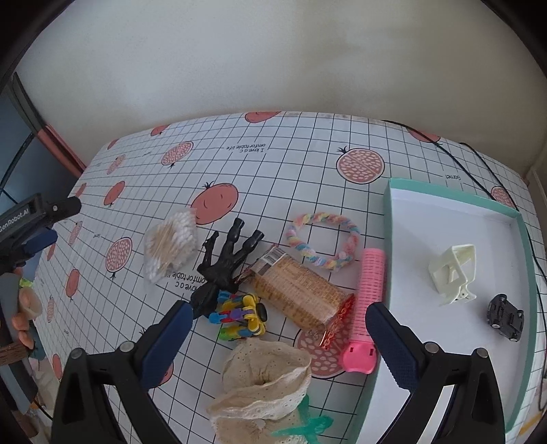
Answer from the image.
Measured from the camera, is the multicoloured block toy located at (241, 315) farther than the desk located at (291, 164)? No.
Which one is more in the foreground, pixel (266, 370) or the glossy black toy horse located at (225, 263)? Pixel (266, 370).
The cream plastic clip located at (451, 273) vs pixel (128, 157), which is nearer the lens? The cream plastic clip located at (451, 273).
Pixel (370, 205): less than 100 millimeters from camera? No.
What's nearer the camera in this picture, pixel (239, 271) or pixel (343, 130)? Pixel (239, 271).
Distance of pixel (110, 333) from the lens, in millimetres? Around 209 millimeters.
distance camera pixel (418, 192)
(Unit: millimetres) Around 194 millimeters.
